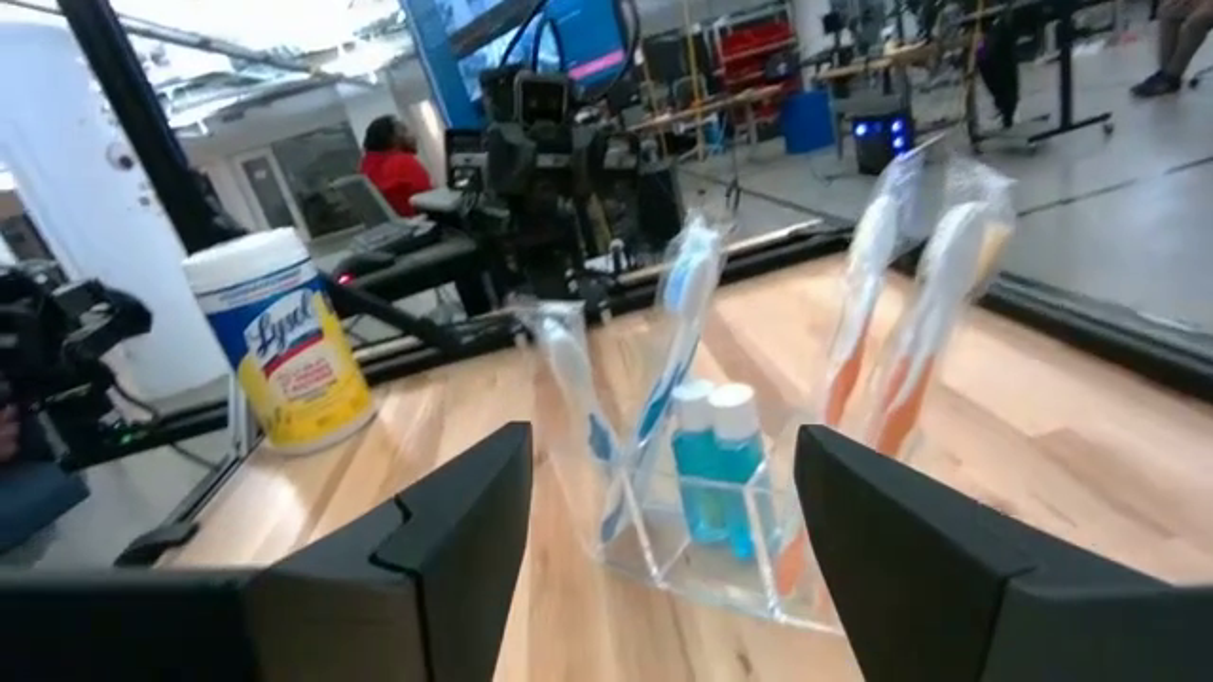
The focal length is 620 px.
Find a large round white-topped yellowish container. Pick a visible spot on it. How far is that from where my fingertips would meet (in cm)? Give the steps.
Where the fingertips would meet: at (666, 447), depth ≈ 10.9 cm
Large round white-topped yellowish container: at (254, 277), depth ≈ 55.6 cm
Forward = object depth - fingertip depth = 55.6 - 10.9 = 44.7 cm
Right of the fingertips ≈ -33.1 cm
Down from the fingertips ≈ -7.8 cm
Straight-line distance = sqrt(forward^2 + right^2 + down^2) = sqrt(44.7^2 + (-33.1)^2 + (-7.8)^2) = 56.2 cm
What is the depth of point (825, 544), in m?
0.093
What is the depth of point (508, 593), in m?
0.092
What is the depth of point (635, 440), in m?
0.327
